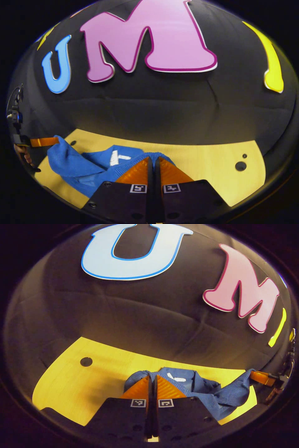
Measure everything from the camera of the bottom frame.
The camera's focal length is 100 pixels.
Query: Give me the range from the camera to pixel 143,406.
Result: It's about 6.4 cm away.
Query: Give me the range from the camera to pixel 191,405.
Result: It's about 6.0 cm away.
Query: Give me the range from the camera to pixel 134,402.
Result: It's about 7.0 cm away.
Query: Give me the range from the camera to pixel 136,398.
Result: It's about 8.3 cm away.
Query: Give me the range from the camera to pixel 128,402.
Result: It's about 6.9 cm away.
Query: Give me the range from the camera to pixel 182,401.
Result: It's about 6.7 cm away.
